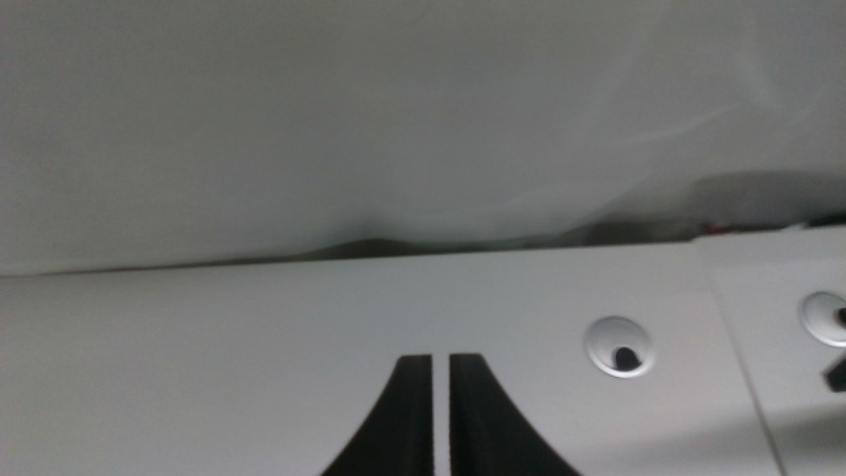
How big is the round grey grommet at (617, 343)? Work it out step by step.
True size: about 5.4 cm
Edges: (604, 317), (633, 375)
Size in the image = sqrt((633 - 604)^2 + (375 - 317)^2) = 65 px
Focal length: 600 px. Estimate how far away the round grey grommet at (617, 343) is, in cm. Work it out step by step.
Depth = focal length * true size / size in the image = 600 * 5.4 / 65 = 49.8 cm
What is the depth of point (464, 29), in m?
0.38
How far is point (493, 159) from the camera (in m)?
0.50
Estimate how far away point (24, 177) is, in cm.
42.6
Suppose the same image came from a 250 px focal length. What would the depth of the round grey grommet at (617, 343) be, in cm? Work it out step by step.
Depth = focal length * true size / size in the image = 250 * 5.4 / 65 = 20.8 cm
